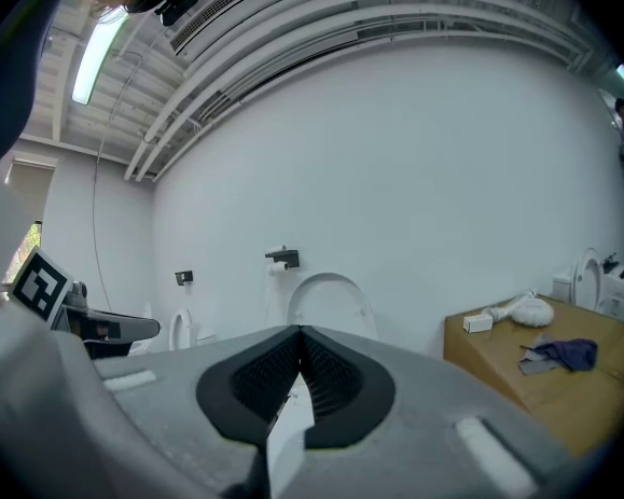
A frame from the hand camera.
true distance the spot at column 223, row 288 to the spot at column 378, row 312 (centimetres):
107.8
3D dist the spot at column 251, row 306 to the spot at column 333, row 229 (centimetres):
74.5
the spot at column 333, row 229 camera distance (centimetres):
85.1
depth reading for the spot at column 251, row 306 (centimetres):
103.8
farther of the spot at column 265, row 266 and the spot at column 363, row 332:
spot at column 265, row 266
